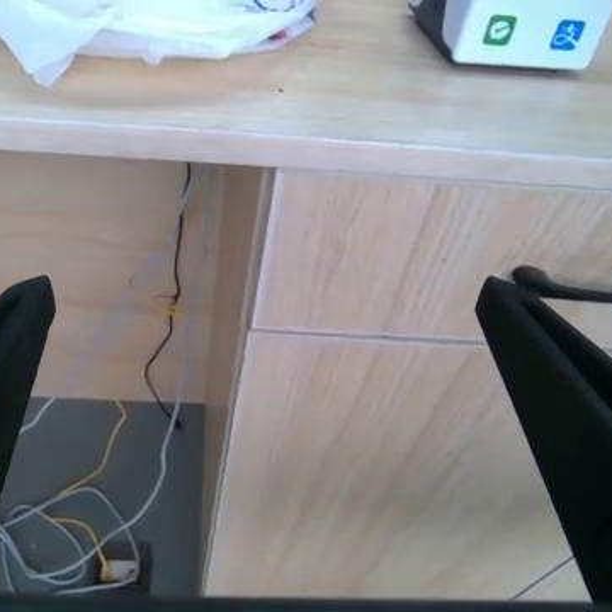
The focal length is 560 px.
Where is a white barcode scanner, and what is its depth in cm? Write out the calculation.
Location: (488, 33)
Edges: (427, 34), (602, 34)
Span in pixels = 602 - 427 = 175 px
Actual span ≈ 10.3 cm
Distance from the camera = focal length * actual span / span in pixels = 560 * 10.3 / 175 = 33.0 cm
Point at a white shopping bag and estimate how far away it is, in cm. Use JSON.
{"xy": [50, 31], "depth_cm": 27.9}
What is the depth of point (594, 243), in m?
0.338
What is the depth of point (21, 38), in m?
0.283
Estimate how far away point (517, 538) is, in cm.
68.7
